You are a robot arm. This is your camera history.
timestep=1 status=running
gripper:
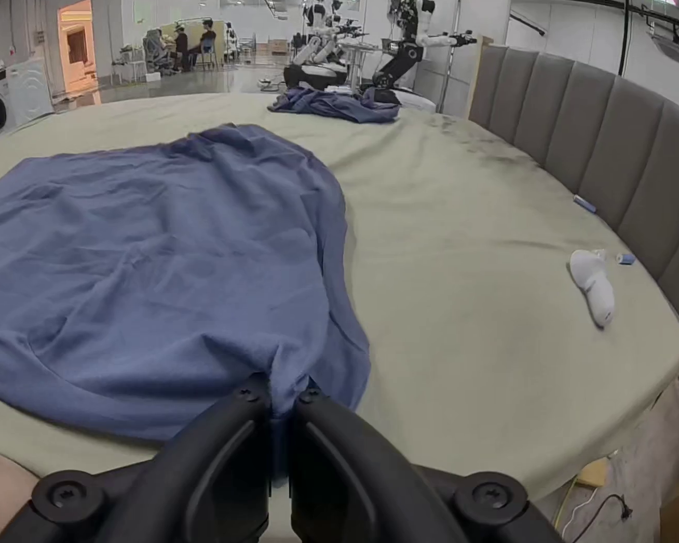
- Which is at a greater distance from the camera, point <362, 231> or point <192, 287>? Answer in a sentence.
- I think point <362, 231>.
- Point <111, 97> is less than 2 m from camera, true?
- nope
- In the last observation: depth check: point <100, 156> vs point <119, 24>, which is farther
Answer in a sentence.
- Point <119, 24> is the more distant one.
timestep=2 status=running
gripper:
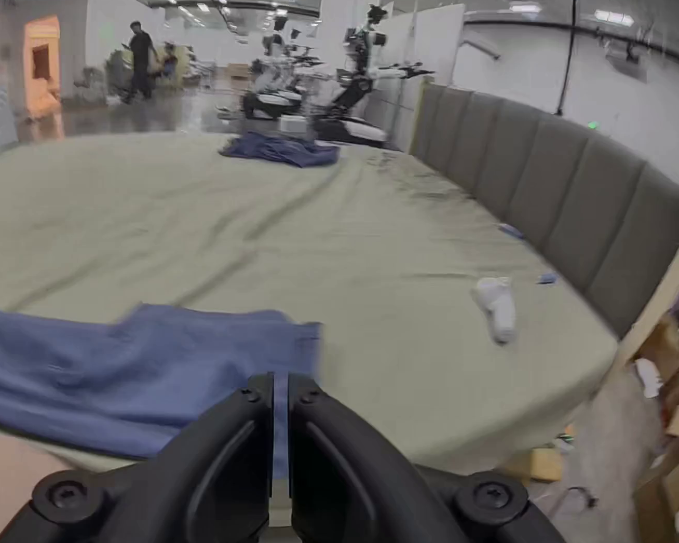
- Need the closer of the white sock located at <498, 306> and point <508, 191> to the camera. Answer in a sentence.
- That's the white sock located at <498, 306>.
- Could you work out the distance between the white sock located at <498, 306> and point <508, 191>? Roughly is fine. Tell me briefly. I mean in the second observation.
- Best guess: 0.51 m.
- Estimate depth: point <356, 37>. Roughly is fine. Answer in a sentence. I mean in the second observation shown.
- It's about 2.17 m away.
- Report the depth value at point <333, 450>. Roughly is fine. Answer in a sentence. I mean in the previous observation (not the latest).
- That's 0.07 m.
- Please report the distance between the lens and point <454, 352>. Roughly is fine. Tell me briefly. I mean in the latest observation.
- Depth: 0.38 m.
